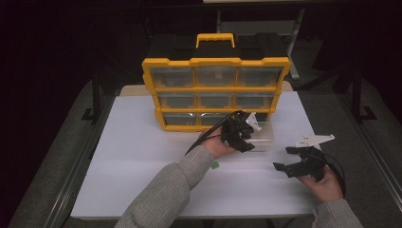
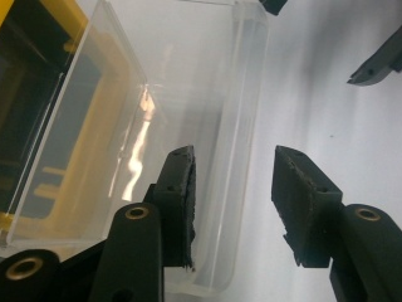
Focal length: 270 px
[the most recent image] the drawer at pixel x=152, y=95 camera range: 228 mm
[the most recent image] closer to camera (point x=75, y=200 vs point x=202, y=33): Point x=75, y=200
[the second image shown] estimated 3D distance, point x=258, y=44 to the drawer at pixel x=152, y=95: 98 mm
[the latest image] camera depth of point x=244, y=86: 216 mm
